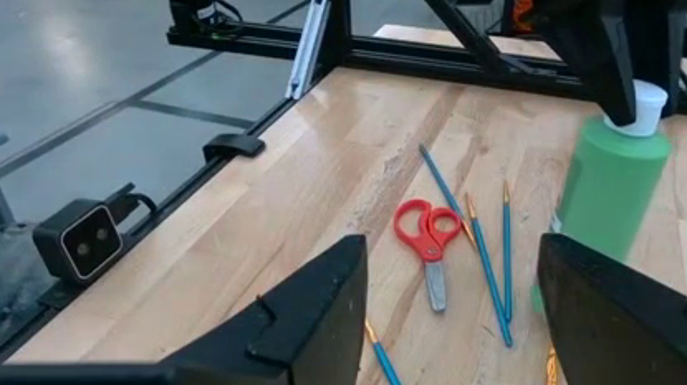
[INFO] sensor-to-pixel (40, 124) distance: 255.0cm
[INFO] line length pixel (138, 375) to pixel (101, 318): 40.0cm
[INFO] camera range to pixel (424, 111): 61.9cm
